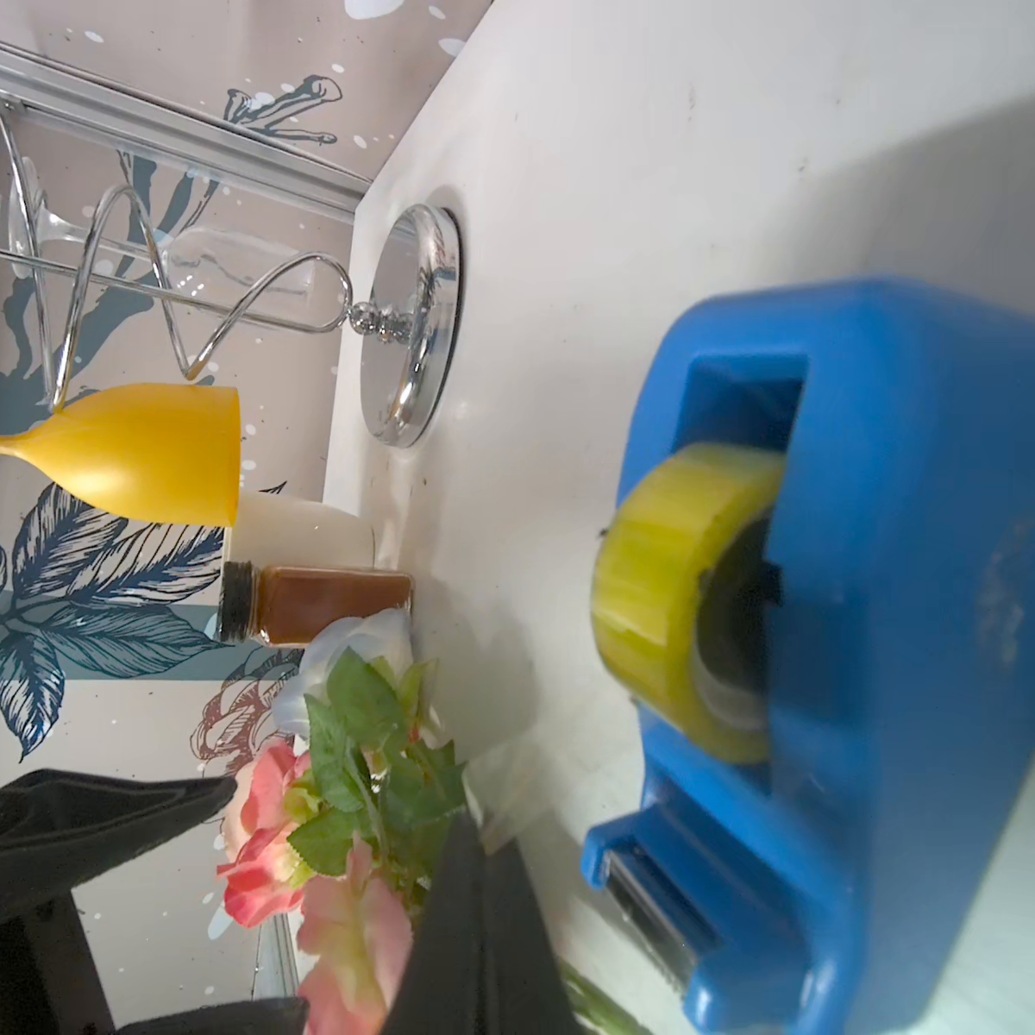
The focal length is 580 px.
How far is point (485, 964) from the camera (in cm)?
6.5
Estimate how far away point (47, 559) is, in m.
0.611
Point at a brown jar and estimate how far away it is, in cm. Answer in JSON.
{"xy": [279, 605], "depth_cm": 32.2}
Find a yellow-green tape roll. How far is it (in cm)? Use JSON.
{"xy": [693, 515], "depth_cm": 8.4}
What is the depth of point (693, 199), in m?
0.173
